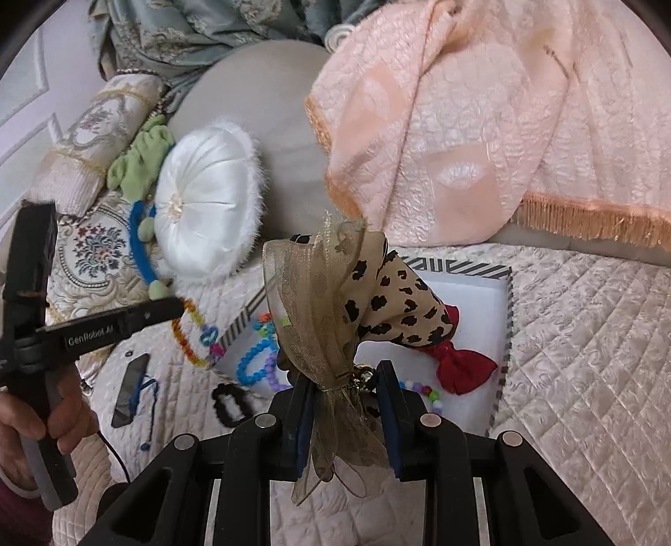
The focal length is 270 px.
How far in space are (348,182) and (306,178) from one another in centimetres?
13.2

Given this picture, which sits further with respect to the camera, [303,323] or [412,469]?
[303,323]

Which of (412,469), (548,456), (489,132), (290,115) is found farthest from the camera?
(290,115)

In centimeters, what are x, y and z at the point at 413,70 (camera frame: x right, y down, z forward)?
(11.2, -30.5, 31.0)

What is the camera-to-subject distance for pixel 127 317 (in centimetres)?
12.6

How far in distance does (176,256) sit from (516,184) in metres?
0.66

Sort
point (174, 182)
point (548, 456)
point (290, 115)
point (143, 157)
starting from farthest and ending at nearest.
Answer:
point (143, 157), point (174, 182), point (290, 115), point (548, 456)

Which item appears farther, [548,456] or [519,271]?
[519,271]

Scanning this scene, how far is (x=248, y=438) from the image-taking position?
63 mm

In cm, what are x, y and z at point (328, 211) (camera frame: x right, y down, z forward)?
(-1.4, -12.6, 55.1)

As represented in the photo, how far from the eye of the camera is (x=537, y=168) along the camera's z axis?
0.26 m

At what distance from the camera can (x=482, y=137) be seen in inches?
11.28

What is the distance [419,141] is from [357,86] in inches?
5.18

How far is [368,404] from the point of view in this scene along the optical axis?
102 mm

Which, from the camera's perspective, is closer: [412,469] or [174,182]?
[412,469]

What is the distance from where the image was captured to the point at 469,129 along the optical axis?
296 millimetres

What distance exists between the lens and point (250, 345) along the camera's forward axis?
0.36 metres

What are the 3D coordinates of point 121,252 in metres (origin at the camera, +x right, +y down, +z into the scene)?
(-0.602, -0.074, 0.590)

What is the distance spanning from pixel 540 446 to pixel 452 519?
0.672 feet

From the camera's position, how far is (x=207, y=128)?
514 millimetres

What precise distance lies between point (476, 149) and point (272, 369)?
38.3 centimetres

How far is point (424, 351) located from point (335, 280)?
8.38 inches

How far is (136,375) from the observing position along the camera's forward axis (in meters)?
0.39
